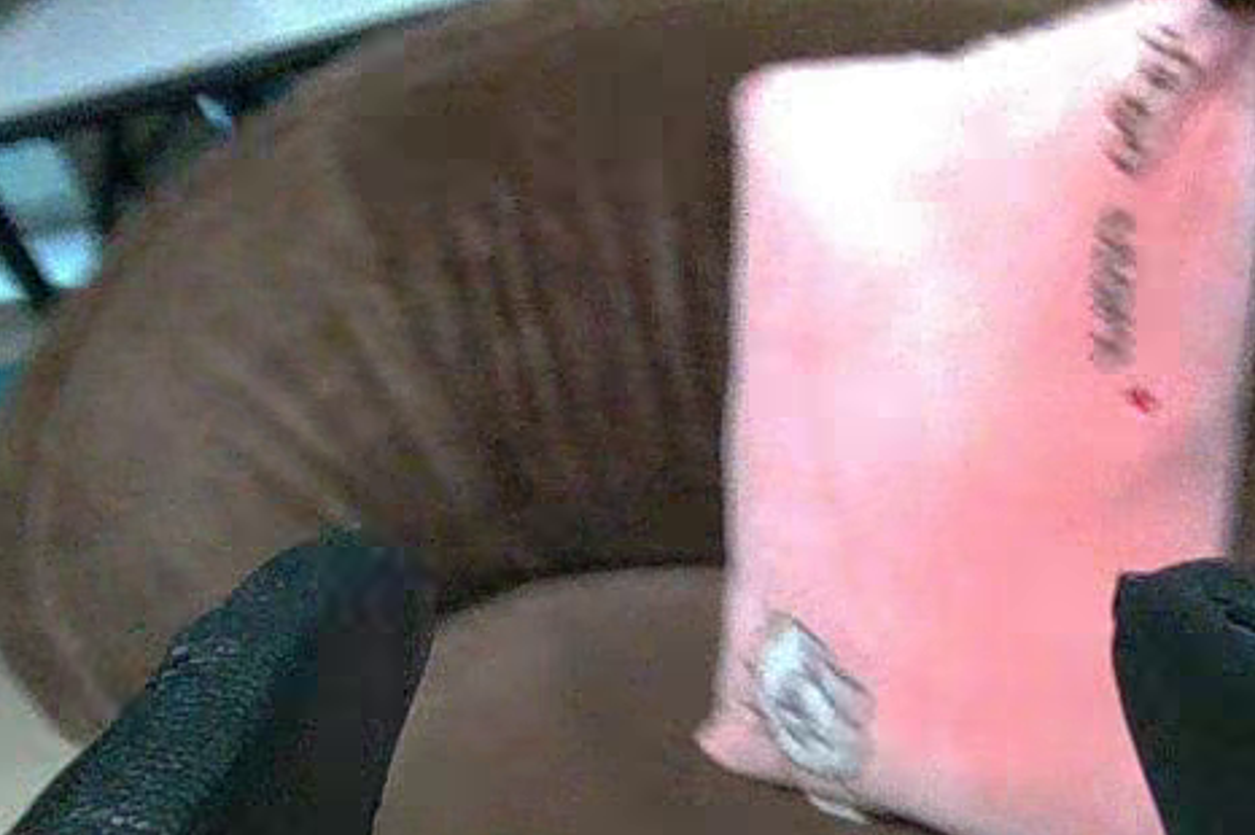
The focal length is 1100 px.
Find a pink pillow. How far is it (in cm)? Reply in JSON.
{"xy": [1000, 241], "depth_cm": 46.4}
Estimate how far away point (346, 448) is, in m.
0.71
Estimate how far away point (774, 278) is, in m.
0.55
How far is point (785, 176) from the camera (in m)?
0.55
